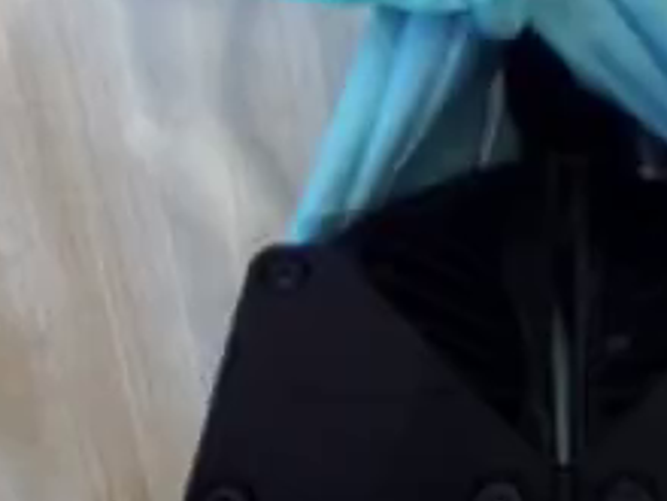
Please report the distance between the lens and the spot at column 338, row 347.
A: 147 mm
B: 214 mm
A
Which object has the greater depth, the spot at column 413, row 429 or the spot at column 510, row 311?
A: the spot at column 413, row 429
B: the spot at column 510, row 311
B
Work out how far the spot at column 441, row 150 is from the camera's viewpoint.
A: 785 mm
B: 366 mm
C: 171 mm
C
